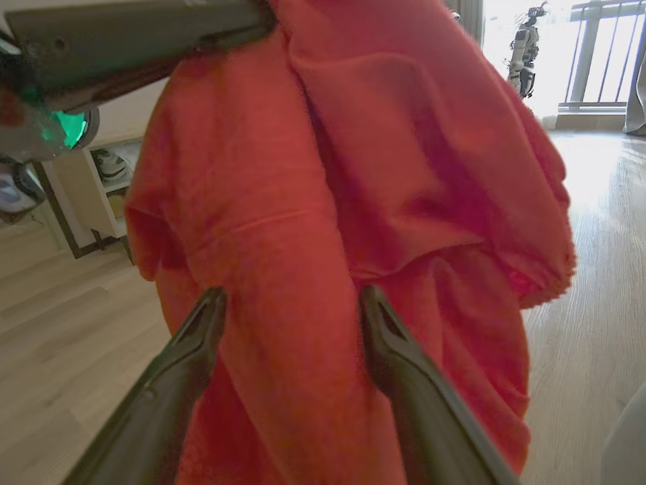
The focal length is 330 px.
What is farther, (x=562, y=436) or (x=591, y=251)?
(x=591, y=251)

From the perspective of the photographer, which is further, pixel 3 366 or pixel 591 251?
pixel 591 251

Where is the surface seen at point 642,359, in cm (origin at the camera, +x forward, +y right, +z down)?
(75.6, 67.8, 24.8)

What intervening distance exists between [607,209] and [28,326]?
7.279ft

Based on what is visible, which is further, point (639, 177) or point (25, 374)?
point (639, 177)

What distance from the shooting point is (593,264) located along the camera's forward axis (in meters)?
1.11

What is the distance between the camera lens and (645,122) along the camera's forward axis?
263.0 cm

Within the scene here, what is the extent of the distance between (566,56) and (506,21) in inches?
24.57

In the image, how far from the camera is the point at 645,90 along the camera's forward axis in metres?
2.62

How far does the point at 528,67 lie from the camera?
2.79 metres

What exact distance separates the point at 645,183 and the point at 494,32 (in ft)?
7.13

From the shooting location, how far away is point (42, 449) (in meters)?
0.60

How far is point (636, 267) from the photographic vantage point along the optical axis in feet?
3.55

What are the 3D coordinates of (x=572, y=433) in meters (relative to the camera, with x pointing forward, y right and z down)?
(0.616, 0.434, 0.334)

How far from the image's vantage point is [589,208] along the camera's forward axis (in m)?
1.50

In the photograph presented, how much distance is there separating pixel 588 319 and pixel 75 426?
1216 millimetres

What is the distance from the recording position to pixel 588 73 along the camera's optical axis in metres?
3.08
